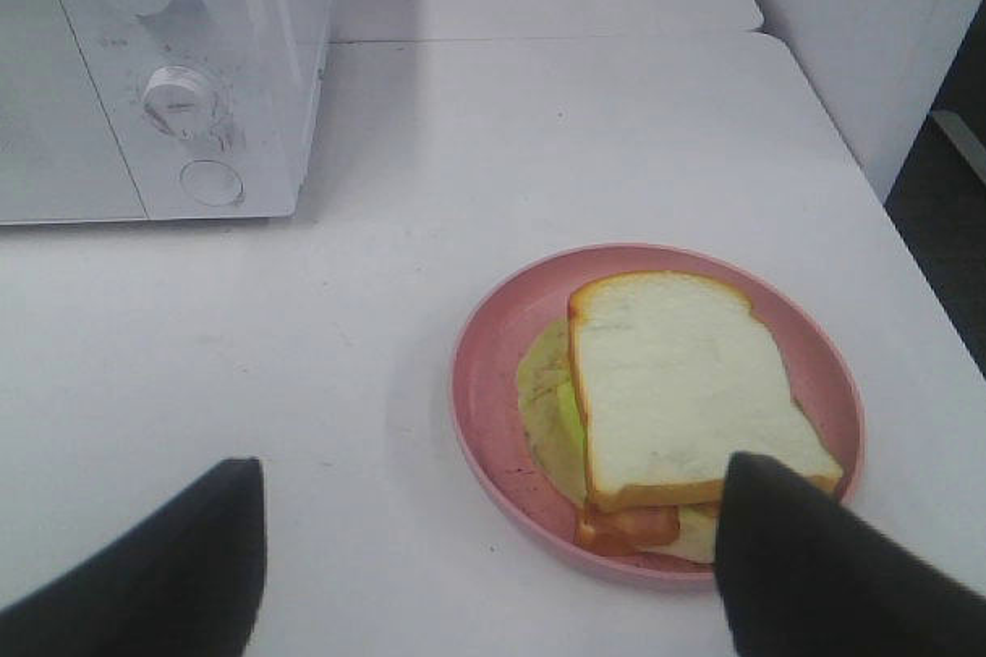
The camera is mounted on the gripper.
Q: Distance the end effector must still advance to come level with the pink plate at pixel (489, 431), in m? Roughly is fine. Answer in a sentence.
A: The axial distance from the jaws to the pink plate at pixel (489, 431) is 0.27 meters.
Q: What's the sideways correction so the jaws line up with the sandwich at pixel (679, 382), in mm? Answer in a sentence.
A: The side offset from the fingertips to the sandwich at pixel (679, 382) works out to 96 millimeters to the right.
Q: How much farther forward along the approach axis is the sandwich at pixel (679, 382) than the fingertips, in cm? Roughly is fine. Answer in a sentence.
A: Only counting the approach direction, the sandwich at pixel (679, 382) is forward of the fingertip plane by 25 centimeters.
